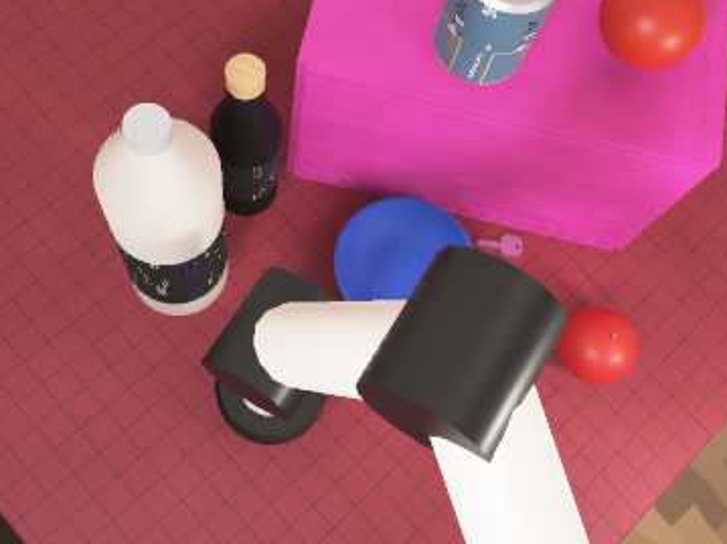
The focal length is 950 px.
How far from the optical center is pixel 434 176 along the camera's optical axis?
86.1 cm

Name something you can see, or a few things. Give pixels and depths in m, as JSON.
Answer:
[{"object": "bottle", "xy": [165, 209], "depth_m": 0.639}, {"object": "can", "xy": [497, 3], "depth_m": 0.628}]

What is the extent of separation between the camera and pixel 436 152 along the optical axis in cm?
81.3

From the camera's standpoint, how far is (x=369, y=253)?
90.7cm

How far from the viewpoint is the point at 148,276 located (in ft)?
2.497

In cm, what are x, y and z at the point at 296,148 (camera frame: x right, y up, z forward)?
(-6.2, 11.6, 87.3)

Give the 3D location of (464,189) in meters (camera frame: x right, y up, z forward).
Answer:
(0.094, 0.079, 0.872)

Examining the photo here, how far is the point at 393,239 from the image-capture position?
91.4cm

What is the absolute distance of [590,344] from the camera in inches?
33.27

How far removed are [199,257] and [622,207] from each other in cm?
37.6

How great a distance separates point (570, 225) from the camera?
902mm

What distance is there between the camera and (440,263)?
1.522 ft
